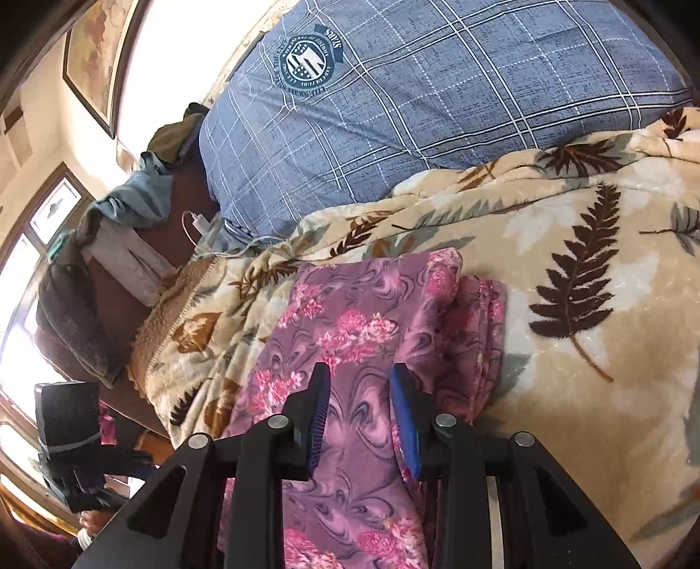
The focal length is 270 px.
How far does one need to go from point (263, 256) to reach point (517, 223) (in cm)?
45.5

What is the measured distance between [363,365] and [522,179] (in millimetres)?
259

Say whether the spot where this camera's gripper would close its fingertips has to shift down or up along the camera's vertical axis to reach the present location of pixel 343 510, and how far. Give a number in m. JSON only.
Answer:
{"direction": "down", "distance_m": 0.082}

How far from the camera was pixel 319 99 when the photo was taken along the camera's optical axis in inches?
14.08

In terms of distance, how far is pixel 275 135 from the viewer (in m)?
0.440

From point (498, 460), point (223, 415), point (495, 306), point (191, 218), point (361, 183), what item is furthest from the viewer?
point (191, 218)

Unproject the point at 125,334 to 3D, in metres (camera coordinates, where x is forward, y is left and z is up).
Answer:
(0.553, 0.640, -0.104)

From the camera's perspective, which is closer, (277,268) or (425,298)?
(425,298)

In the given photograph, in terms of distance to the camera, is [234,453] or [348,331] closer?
[234,453]

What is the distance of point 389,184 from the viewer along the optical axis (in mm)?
388

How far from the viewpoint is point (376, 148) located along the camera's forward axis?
1.200 feet

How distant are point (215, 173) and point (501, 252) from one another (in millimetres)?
677

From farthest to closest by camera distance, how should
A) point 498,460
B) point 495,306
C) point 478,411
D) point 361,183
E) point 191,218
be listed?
point 191,218 > point 361,183 > point 495,306 > point 478,411 > point 498,460

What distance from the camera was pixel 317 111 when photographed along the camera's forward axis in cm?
37.4

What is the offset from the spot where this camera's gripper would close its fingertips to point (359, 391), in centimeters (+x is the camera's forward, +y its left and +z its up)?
(2.6, -0.3, -2.0)

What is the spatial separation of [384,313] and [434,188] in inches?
8.79

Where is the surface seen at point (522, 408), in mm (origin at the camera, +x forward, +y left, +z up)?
(124, -99, -65)

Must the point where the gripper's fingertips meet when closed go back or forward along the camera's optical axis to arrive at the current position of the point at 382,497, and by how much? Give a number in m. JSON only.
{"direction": "back", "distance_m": 0.023}

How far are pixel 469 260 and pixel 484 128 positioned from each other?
0.199m

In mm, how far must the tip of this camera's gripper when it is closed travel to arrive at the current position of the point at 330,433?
54

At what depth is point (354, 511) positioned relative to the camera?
0.111 m

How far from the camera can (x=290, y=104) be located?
0.386 metres

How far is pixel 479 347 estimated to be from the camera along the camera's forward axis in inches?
5.89

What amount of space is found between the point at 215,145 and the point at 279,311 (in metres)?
0.494

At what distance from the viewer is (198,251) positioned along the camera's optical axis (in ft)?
2.089

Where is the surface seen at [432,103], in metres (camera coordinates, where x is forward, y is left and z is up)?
(0.283, -0.109, 0.263)

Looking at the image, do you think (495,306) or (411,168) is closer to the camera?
(495,306)
